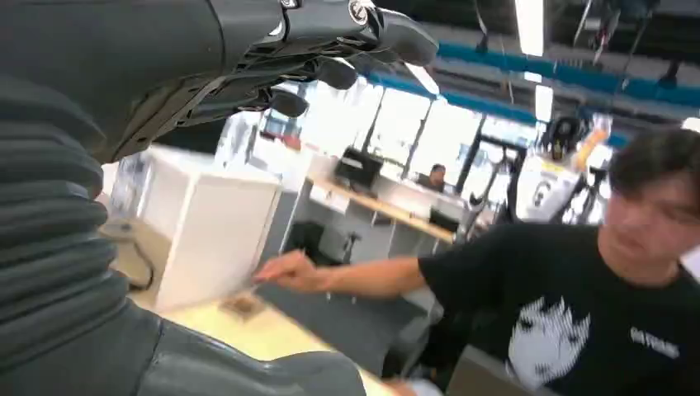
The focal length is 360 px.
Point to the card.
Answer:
(244, 304)

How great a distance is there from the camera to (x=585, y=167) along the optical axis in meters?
2.055

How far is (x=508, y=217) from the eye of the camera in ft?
7.368
